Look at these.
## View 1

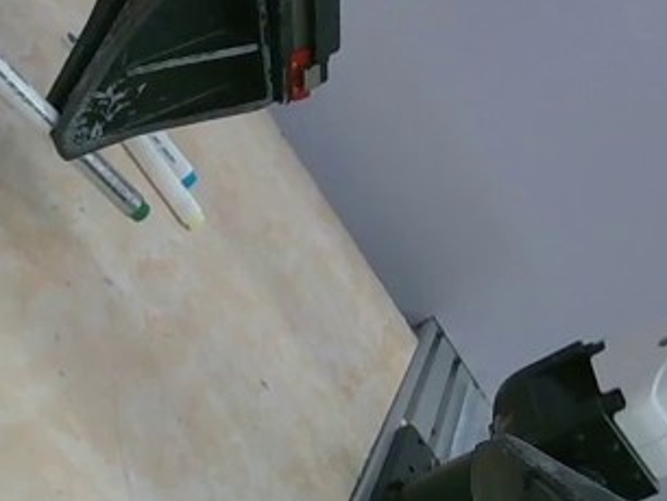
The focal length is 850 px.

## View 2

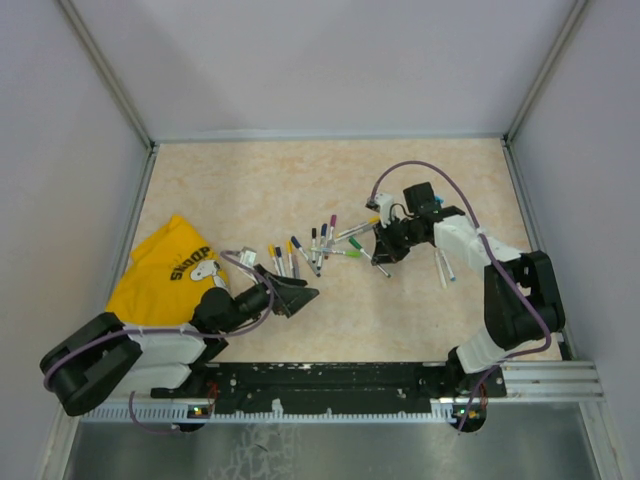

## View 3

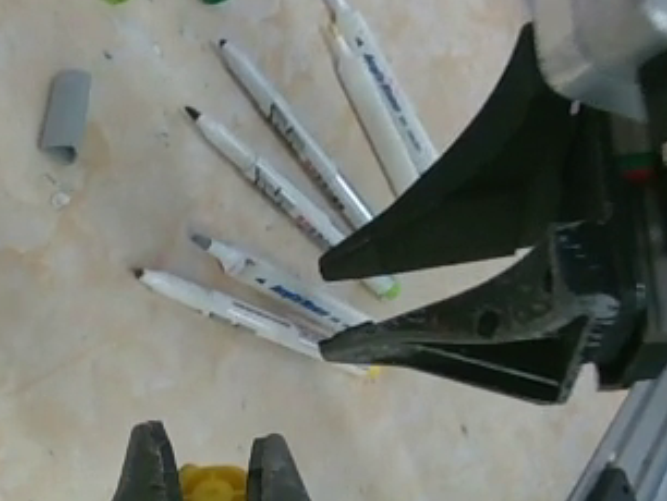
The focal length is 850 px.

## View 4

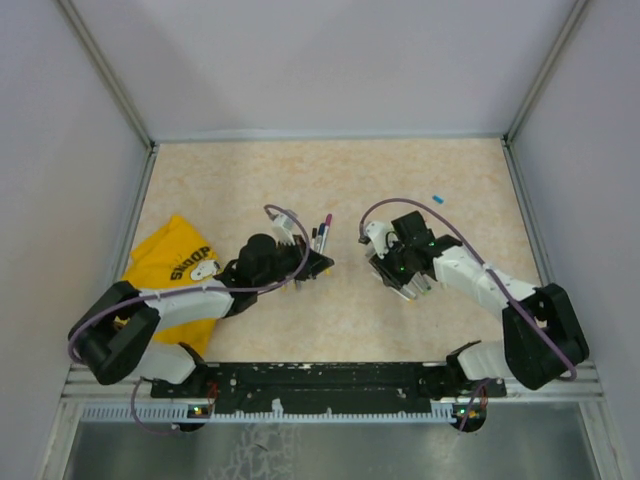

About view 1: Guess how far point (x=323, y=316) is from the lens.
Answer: 23.7 in or so.
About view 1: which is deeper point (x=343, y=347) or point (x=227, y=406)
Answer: Point (x=343, y=347) is the more distant one.
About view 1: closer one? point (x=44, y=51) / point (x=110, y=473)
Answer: That's point (x=110, y=473).
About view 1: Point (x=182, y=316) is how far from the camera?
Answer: 17.3 in.
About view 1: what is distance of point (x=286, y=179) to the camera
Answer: It's roughly 26.8 in from the lens.
